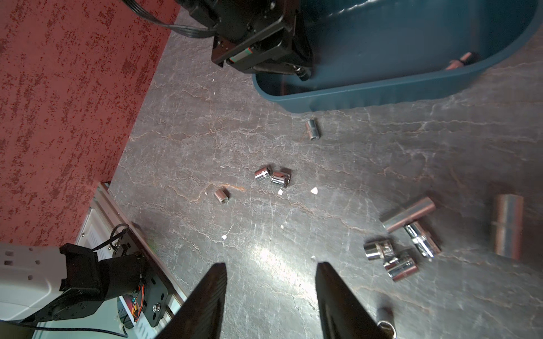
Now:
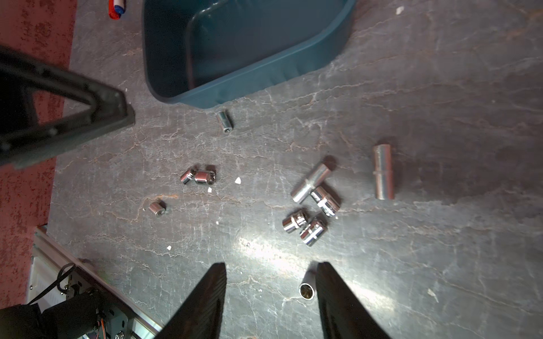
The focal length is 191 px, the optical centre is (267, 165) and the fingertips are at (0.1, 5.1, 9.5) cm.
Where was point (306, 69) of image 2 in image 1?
[420, 97]
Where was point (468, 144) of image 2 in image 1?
out of view
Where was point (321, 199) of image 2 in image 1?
[418, 236]
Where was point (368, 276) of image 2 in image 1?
[462, 338]
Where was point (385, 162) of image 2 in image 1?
[513, 215]
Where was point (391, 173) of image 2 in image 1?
[521, 230]
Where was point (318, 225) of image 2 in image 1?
[411, 263]
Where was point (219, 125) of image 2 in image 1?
[304, 132]
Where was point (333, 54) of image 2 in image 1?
[462, 87]
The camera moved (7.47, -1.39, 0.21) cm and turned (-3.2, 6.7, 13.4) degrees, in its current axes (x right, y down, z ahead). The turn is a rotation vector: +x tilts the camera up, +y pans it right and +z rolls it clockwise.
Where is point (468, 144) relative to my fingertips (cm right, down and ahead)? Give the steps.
Match in image 1: out of view, so can't triangulate
Depth by eye ≈ 16.3 cm
Right of the camera = (x - centre x) · depth / focal length = (468 - 267) · 16.3 / 191 = 17.2 cm
Down from the camera = (y - centre y) · depth / focal length = (144 - 165) · 16.3 / 191 = -1.8 cm
From the fingertips = (right, down, depth) - fingertips = (17.2, -1.8, 16.3) - (0.1, 5.1, 9.5) = (17.1, -6.9, 6.8) cm
If I closed now, would that point be between the fingertips? no
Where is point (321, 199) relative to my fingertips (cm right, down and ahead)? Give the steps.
Match in image 1: (418, 236)
Lens distortion: small
Without the rotation = (418, 236) rotated by (3.2, -6.7, -13.4) degrees = (393, 188)
Parallax in x = 393 - 321 = 72 px
Pixels from centre = 393 - 267 = 126 px
Depth = (focal length · move right - pixels from centre · move ahead) / parallax = (191 · 7.47 - 126 · 0.21) / 72 = (1426.77 - 26.46) / 72 = 1400.31 / 72 = 19.4 cm
Right of the camera ≈ 5.5 cm
Down from the camera ≈ 3.2 cm
From the fingertips = (right, down, depth) - fingertips = (5.5, 3.2, 19.4) - (0.1, 5.1, 9.5) = (5.4, -1.9, 9.9) cm
If I closed now, would that point be between the fingertips? no
